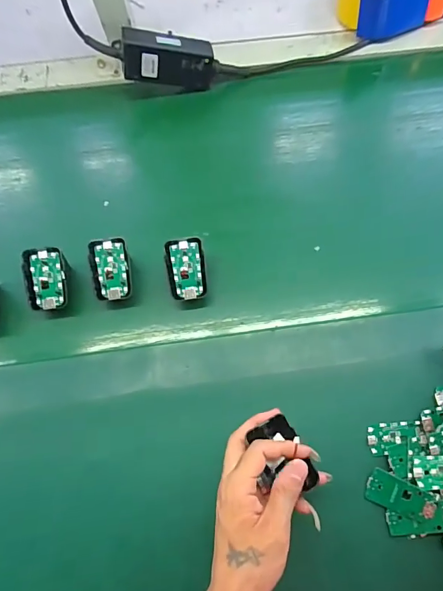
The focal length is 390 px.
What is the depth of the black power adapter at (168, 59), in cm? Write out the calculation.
Opposite edges: (121, 52), (214, 69)
Actual size ~ 12.6 cm
Size in the image = sqrt((214 - 121)**2 + (69 - 52)**2) = 95 px
Distance = focal length * actual size / size in the image = 390 * 12.6 / 95 = 51.7 cm
